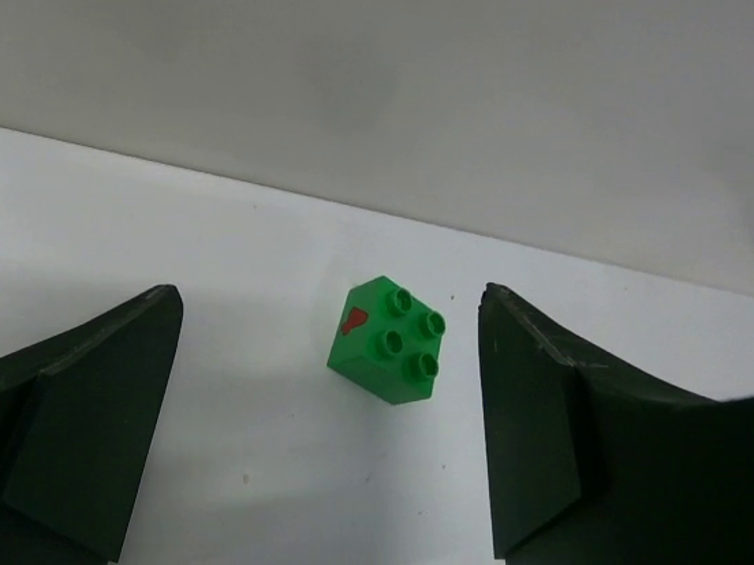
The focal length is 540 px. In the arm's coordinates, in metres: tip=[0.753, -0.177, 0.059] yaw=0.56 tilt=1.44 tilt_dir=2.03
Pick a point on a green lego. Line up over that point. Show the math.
Green lego: pixel (388, 341)
Where the gripper would land: (260, 329)
Error right in the image ≈ 0.038 m
Error up in the image ≈ -0.001 m
Image right, in the arm's axes = (cos(yaw), sin(yaw)) = (cos(0.56), sin(0.56)) = (0.847, 0.531)
Image up, in the arm's axes = (-sin(yaw), cos(yaw)) = (-0.531, 0.847)
Move = error right × image right + error up × image up = 0.038 × (0.847, 0.531) + (-0.001) × (-0.531, 0.847) = (0.033, 0.019) m
Goal = tip + move = (0.753, -0.177) + (0.033, 0.019) = (0.786, -0.158) m
Distance to move = √(0.033² + 0.019²) = 0.038 m
Lined up before moving (within 0.02 m)? 0.038 ≥ 0.02, so no
